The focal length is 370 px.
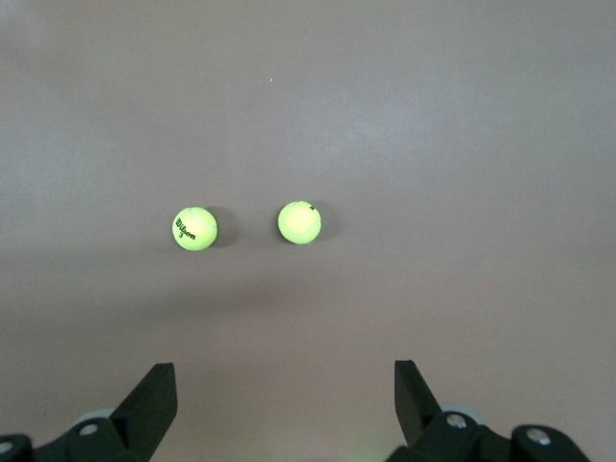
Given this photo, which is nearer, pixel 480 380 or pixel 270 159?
pixel 270 159

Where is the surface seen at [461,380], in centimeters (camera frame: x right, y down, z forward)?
(27.3, 26.8, 66.9)

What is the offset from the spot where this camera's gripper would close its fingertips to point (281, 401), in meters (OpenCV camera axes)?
(-0.041, 0.246, 0.507)

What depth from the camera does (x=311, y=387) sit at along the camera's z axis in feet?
2.189

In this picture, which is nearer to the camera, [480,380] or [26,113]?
[26,113]

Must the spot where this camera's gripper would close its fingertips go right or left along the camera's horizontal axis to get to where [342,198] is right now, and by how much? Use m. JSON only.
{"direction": "right", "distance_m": 0.064}

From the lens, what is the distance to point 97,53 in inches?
22.90

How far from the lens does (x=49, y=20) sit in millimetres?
574

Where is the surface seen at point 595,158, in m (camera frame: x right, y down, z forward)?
(0.475, -0.124, 0.615)

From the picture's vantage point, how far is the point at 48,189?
1.999 ft

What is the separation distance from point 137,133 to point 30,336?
1.326 feet

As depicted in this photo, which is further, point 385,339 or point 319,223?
point 385,339

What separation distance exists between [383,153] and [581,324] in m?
0.469

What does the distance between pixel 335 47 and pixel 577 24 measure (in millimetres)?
386

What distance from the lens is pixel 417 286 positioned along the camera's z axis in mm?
643

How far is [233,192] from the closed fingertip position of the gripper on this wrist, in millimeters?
484

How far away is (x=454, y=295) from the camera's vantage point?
25.44 inches

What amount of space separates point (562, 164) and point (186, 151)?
62.4 cm

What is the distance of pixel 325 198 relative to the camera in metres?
0.620

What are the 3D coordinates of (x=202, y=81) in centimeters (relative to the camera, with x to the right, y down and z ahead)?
(-17.2, -24.1, 59.0)

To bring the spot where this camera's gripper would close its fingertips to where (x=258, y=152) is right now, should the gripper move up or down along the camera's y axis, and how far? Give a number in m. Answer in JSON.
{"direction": "up", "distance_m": 0.190}

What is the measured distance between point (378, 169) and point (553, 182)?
29.7 cm

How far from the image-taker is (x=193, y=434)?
26.66 inches

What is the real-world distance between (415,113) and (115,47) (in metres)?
0.488

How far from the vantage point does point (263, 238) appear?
0.628m
